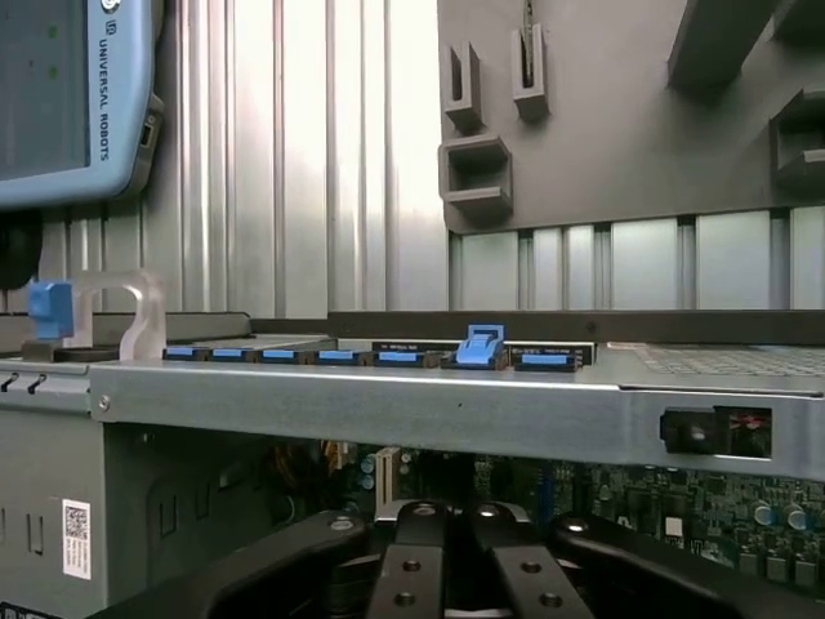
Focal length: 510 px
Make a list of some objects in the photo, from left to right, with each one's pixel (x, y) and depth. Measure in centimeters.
- blue plastic clip: [50, 303], 19.5 cm
- black rectangular connector: [181, 352], 17.5 cm
- black rectangular connector: [218, 355], 16.9 cm
- black rectangular connector: [279, 356], 16.1 cm
- black rectangular connector: [337, 357], 15.4 cm
- blue plastic clip: [340, 356], 15.4 cm
- black rectangular connector: [386, 359], 14.9 cm
- blue plastic clip: [401, 357], 14.8 cm
- gray tool holder panel: [446, 410], 12.0 cm
- blue plastic clip: [484, 343], 15.3 cm
- black rectangular connector: [498, 363], 14.3 cm
- blue plastic clip: [527, 359], 13.5 cm
- black rectangular connector: [547, 363], 13.3 cm
- gray tool holder panel: [629, 110], 25.9 cm

